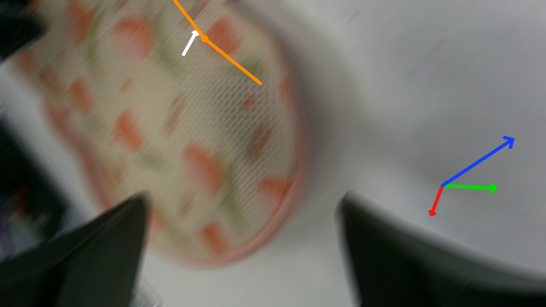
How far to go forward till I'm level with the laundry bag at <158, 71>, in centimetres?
8.0
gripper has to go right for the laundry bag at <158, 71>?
no
